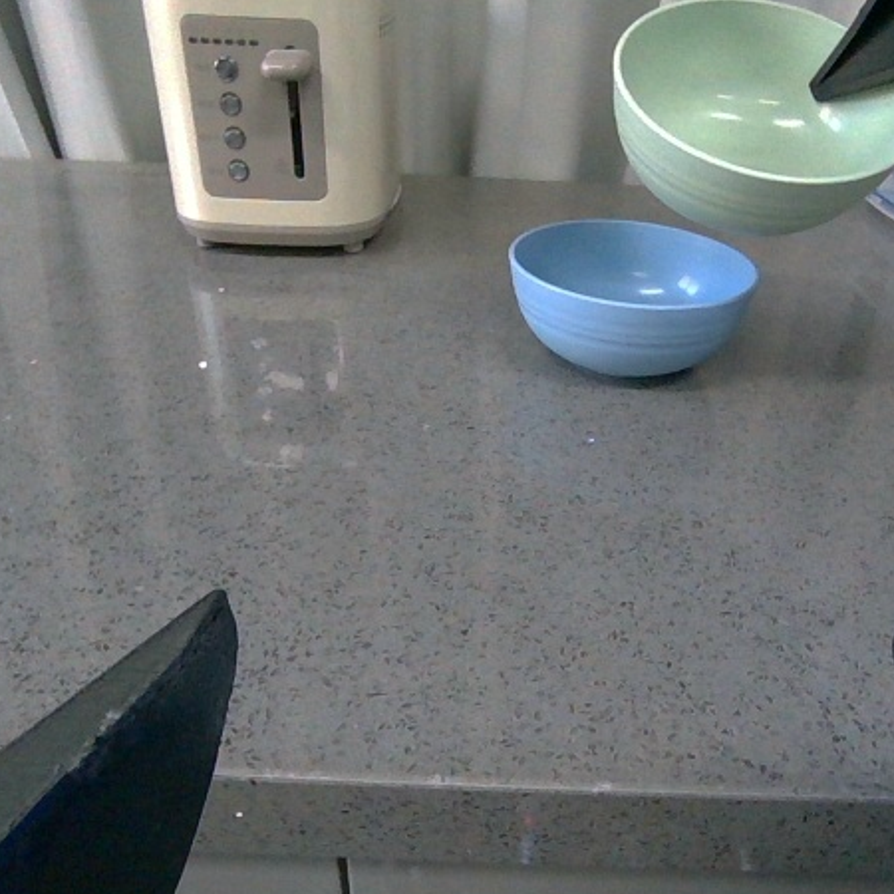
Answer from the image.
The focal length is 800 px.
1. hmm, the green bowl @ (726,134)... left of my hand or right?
right
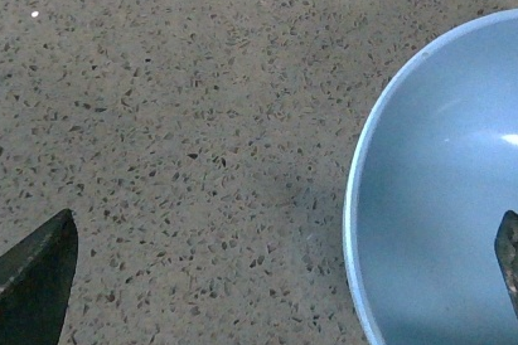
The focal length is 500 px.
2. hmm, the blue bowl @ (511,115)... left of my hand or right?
right
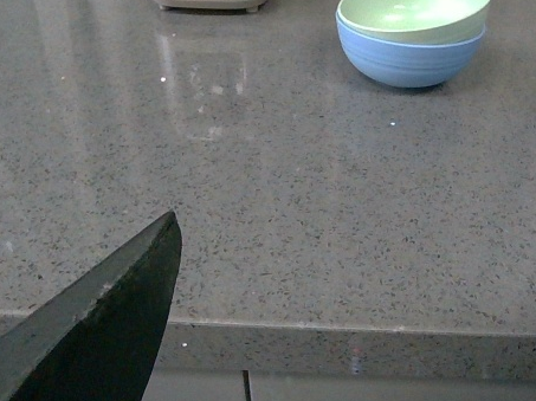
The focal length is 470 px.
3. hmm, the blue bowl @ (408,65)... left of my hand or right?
right
